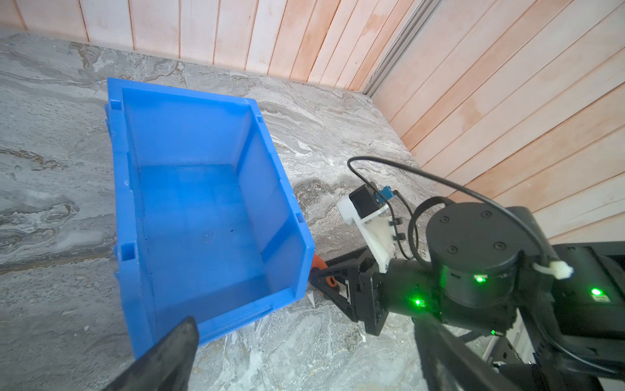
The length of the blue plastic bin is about 23.4 centimetres.
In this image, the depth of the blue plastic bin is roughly 28.9 centimetres.
